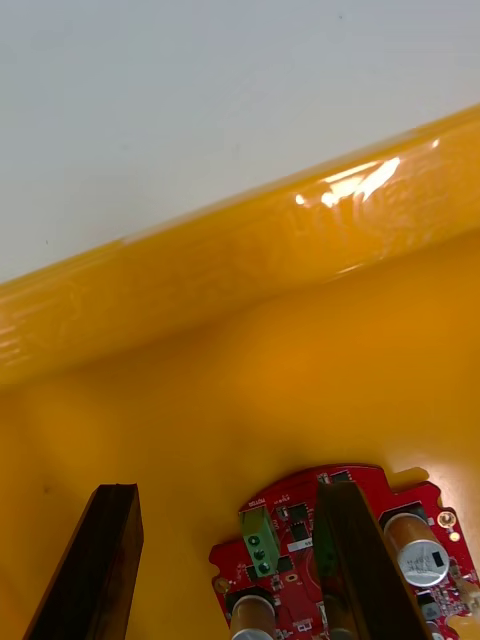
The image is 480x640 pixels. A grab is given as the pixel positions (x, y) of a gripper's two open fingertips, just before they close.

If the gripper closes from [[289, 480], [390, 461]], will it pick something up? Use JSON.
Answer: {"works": false, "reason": "misses"}

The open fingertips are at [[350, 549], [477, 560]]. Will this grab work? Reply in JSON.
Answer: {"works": true}

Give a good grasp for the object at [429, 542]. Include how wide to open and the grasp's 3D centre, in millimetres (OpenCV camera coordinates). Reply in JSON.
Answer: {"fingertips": [[366, 568], [473, 528]], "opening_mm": 36, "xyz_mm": [61, 77, 125]}

